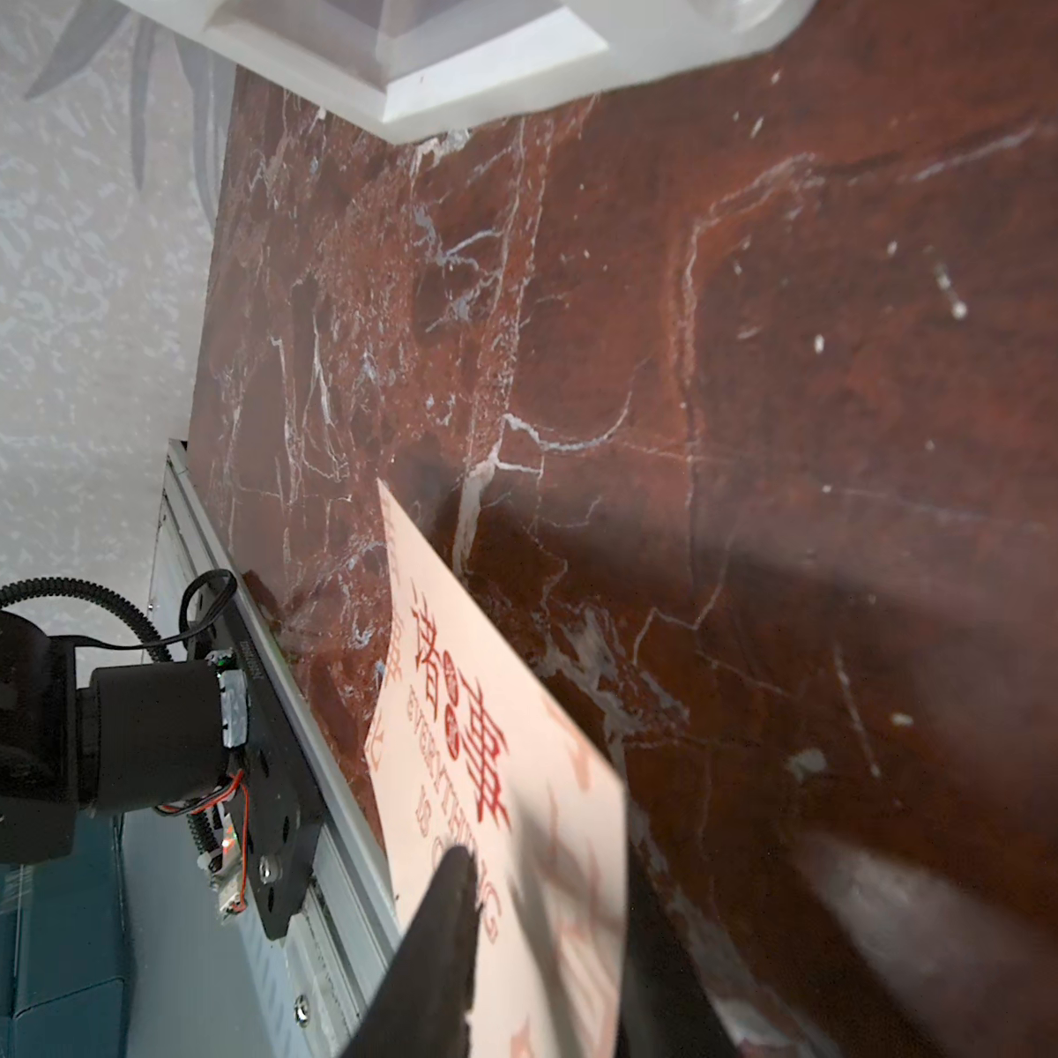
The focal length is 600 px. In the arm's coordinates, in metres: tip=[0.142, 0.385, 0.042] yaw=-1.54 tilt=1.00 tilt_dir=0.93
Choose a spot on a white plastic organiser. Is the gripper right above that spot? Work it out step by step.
White plastic organiser: pixel (420, 68)
Going straight down, the gripper lands at: (536, 871)
Gap right in the picture ≈ -0.079 m
Gap up in the picture ≈ 0.191 m
Picture right, in the arm's axes = (cos(yaw), sin(yaw)) = (cos(-1.54), sin(-1.54)) = (0.031, -1.000)
Picture up, in the arm's axes = (-sin(yaw), cos(yaw)) = (1.000, 0.031)
Move = gap right * picture right + gap up * picture up = -0.079 * (0.031, -1.000) + 0.191 * (1.000, 0.031) = (0.189, 0.085) m
Target = tip + move = (0.142, 0.385) + (0.189, 0.085) = (0.331, 0.470) m
Length of the move = sqrt(0.189^2 + 0.085^2) = 0.207 m
Lined up (within 0.02 m)? 0.207 >= 0.02, so no
